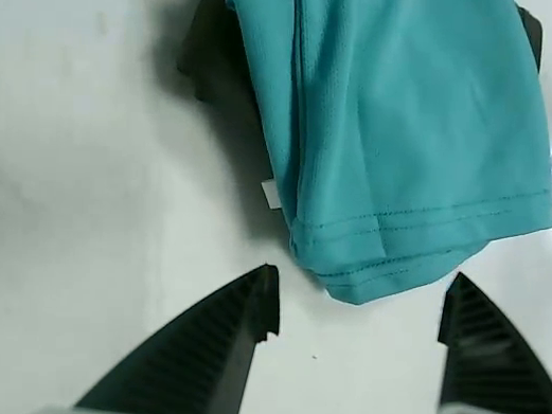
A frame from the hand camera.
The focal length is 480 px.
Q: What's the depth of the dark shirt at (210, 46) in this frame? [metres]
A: 0.188 metres
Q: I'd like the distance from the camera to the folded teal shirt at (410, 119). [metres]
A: 0.202 metres
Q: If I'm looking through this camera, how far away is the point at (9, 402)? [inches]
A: 6.8 inches
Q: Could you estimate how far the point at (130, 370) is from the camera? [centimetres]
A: 9.2 centimetres
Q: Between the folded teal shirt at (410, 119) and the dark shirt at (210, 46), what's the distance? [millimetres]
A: 88 millimetres
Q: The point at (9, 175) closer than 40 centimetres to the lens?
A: yes
